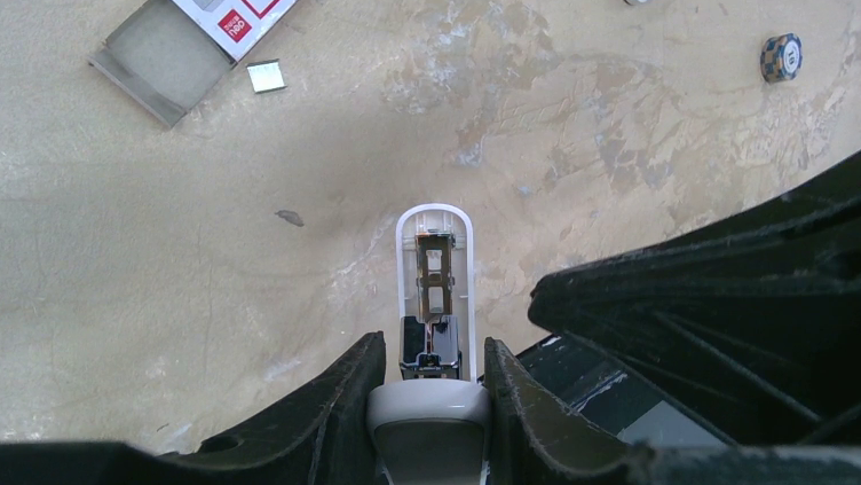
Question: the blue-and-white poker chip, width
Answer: My estimate is 3.9cm.

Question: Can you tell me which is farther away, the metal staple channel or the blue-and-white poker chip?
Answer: The more distant is the blue-and-white poker chip.

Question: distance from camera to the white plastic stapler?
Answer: Its depth is about 11.3cm.

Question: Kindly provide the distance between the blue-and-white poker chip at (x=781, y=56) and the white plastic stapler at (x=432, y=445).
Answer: Looks like 48.5cm.

